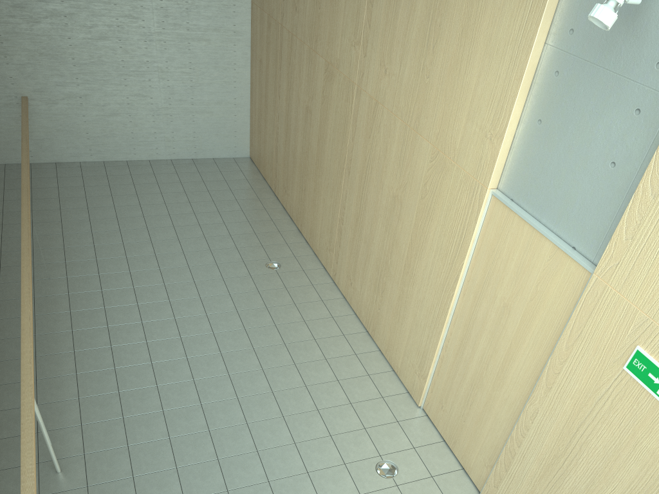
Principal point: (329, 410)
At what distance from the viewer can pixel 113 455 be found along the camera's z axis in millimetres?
4264

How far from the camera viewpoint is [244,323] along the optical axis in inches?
222

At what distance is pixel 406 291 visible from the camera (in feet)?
15.9

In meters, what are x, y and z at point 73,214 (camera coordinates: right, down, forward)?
(-3.20, -2.46, 6.85)

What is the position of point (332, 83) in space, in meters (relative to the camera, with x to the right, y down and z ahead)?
(0.03, -3.29, 5.50)

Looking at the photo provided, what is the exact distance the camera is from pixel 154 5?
7.01 meters

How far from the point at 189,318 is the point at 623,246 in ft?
13.4

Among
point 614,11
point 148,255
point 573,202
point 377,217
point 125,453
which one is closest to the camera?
point 614,11

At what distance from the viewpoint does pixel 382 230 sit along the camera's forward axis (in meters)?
5.07

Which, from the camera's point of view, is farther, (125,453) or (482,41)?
(125,453)

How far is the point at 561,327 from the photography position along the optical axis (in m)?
3.27

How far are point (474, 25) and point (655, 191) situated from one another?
5.86 ft

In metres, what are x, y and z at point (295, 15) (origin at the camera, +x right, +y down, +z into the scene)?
(-0.37, -4.37, 6.04)

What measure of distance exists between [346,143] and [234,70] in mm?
3617

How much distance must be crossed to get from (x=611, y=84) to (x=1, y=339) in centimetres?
511

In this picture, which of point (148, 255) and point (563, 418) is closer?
point (563, 418)

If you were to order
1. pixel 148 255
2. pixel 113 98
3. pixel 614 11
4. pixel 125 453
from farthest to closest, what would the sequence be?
1. pixel 113 98
2. pixel 148 255
3. pixel 125 453
4. pixel 614 11

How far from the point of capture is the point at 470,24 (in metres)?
3.49

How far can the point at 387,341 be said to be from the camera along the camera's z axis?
17.7 feet

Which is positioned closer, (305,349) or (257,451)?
(257,451)

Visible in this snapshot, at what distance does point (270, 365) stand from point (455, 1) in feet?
10.2

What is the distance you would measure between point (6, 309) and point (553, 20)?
5137 millimetres

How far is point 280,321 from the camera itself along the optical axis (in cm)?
574
